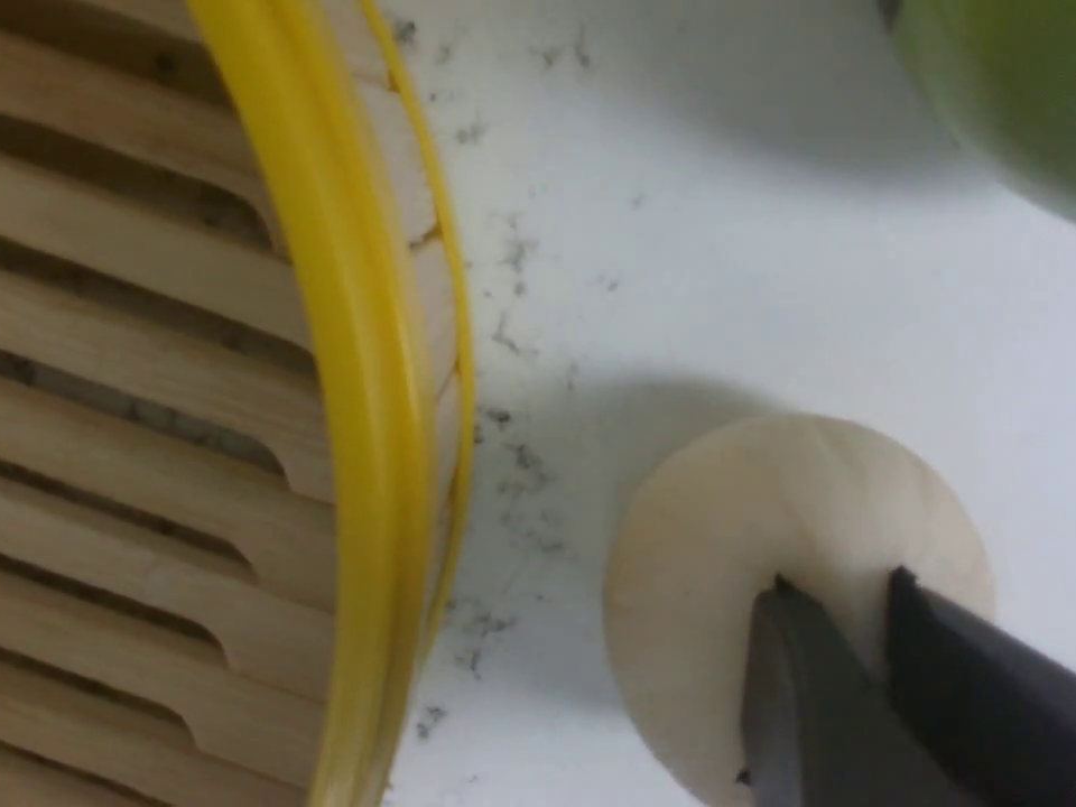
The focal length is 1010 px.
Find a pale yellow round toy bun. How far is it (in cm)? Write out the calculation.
Position in the image: (796, 497)
Edges: (625, 697), (925, 464)
Apparent size = sqrt((925 - 625)^2 + (697 - 464)^2) = 380 px
True size: about 4.7 cm
Distance = focal length * true size / apparent size = 1010 * 4.7 / 380 = 12.5 cm
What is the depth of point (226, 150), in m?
0.122
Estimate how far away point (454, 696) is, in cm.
16.7
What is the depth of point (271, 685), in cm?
14.0
